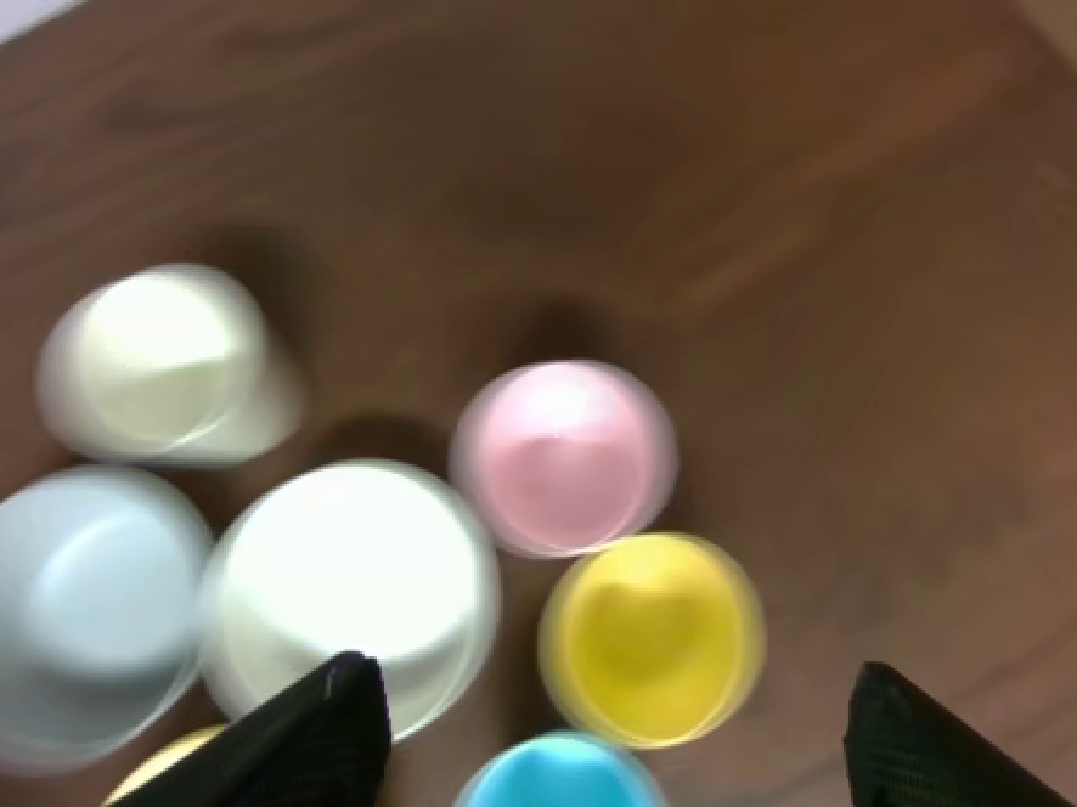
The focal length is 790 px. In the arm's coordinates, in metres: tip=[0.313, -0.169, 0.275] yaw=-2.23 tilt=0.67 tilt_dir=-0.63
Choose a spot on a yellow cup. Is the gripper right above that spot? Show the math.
Yellow cup: pixel (652, 618)
Spot straight below the gripper: (619, 651)
Error right in the image ~ 0.015 m
Error up in the image ~ 0.014 m
Image right, in the arm's axes = (cos(yaw), sin(yaw)) = (cos(-2.23), sin(-2.23)) = (-0.612, -0.790)
Image up, in the arm's axes = (-sin(yaw), cos(yaw)) = (0.790, -0.612)
Move = error right * image right + error up * image up = 0.015 * (-0.612, -0.790) + 0.014 * (0.790, -0.612) = (0.002, -0.020) m
Target = tip + move = (0.313, -0.169) + (0.002, -0.020) = (0.315, -0.189) m
Length of the move = sqrt(0.002**2 + (-0.020)**2) = 0.02010 m
Lined up (within 0.02 m)? 0.02010 >= 0.02, so no
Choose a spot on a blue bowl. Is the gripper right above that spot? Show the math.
Blue bowl: pixel (560, 805)
Spot straight below the gripper: (619, 651)
Error right in the image ~ -0.027 m
Error up in the image ~ -0.069 m
Image right, in the arm's axes = (cos(yaw), sin(yaw)) = (cos(-2.23), sin(-2.23)) = (-0.612, -0.790)
Image up, in the arm's axes = (-sin(yaw), cos(yaw)) = (0.790, -0.612)
Move = error right * image right + error up * image up = -0.027 * (-0.612, -0.790) + (-0.069) * (0.790, -0.612) = (-0.038, 0.064) m
Target = tip + move = (0.313, -0.169) + (-0.038, 0.064) = (0.275, -0.105) m
Length of the move = sqrt((-0.038)**2 + 0.064**2) = 0.074 m
Lined up (within 0.02 m)? 0.074 >= 0.02, so no
